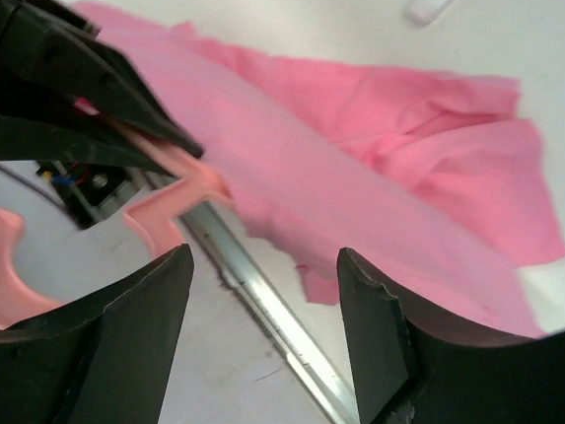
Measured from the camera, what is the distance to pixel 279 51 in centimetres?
48.4

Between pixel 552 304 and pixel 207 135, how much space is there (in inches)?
15.79

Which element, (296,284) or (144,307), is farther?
(296,284)

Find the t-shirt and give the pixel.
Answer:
(358, 167)

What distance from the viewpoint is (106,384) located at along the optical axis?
78 millimetres

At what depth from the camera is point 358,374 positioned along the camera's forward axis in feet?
0.379

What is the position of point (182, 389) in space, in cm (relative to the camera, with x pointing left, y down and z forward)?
(12.5, 22.3, 48.1)

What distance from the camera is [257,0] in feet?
1.619

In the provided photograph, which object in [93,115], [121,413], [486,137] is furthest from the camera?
[486,137]

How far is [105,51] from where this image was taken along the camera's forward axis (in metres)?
0.207

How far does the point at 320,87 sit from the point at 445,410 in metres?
0.448

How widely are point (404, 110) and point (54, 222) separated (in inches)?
19.06

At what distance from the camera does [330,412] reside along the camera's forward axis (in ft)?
1.461

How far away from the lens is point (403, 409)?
75 mm

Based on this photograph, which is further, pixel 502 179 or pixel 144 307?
pixel 502 179

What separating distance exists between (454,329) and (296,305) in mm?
398

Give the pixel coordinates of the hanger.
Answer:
[167,200]

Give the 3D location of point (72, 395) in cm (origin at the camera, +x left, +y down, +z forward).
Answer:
(3.6, 3.2, 6.5)

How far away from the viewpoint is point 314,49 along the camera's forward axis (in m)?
0.476
